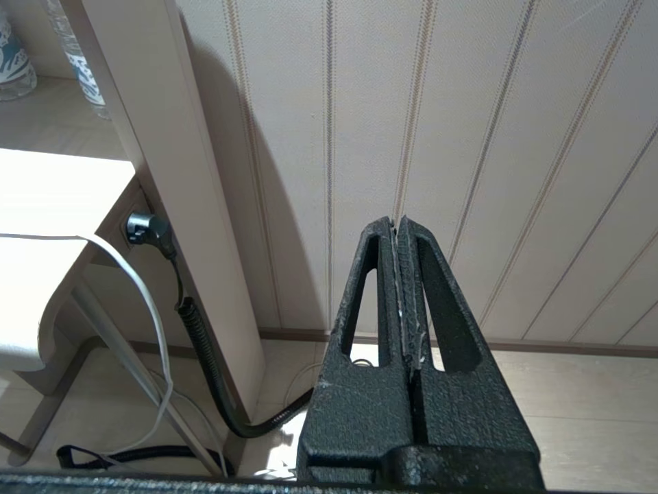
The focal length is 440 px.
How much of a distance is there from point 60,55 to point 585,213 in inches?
31.08

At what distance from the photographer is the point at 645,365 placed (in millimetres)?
1028

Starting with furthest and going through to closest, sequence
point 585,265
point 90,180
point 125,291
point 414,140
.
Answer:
point 125,291, point 585,265, point 414,140, point 90,180

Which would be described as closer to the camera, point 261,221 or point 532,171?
point 532,171

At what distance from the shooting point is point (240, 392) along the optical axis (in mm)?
869

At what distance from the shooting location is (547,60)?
20.98 inches

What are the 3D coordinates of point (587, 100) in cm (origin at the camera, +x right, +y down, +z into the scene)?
(34.1, -19.3, 56.2)

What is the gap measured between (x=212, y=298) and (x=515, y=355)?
30.32 inches

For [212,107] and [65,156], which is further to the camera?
[212,107]

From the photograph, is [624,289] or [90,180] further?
[624,289]

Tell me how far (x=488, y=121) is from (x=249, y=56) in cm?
33.7

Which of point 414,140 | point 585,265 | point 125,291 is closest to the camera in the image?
point 414,140

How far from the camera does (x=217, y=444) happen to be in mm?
977

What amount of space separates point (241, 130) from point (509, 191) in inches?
17.07

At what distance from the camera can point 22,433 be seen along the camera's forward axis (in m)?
1.017

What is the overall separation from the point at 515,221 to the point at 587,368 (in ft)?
1.772

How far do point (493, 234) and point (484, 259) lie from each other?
0.070 m

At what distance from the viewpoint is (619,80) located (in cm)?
53.7

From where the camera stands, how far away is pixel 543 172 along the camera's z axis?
0.660m

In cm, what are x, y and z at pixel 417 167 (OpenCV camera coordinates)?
(14.0, -12.6, 69.3)

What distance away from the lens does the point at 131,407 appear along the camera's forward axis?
1.040 meters

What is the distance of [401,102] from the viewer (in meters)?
0.611

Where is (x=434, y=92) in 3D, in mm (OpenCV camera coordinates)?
(143, -208, 591)
